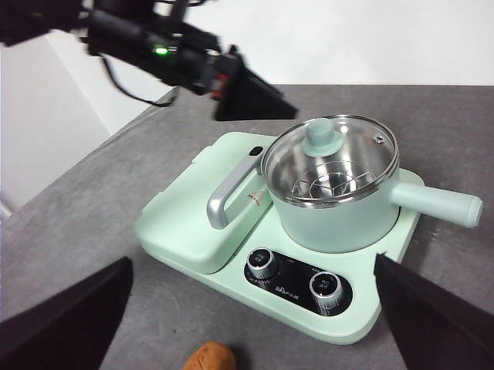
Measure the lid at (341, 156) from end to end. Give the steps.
True size ≈ 15.2 cm
Opposite edges: (265, 178), (396, 142)
Size in the image = √((396 - 265)² + (178 - 142)²) = 136 px
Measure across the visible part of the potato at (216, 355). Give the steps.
True size ≈ 4.6 cm
Opposite edges: (191, 355), (233, 355)
Size in the image = 233 - 191 = 42 px
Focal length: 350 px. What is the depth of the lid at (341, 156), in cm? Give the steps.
Depth = focal length × true size / size in the image = 350 × 15.2 / 136 = 39.1 cm
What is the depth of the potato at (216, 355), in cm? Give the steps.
Depth = focal length × true size / size in the image = 350 × 4.6 / 42 = 38.3 cm
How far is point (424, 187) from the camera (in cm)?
36.4
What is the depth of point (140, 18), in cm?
32.5
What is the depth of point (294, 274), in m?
0.403
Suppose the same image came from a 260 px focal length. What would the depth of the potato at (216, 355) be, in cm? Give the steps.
Depth = focal length × true size / size in the image = 260 × 4.6 / 42 = 28.5 cm
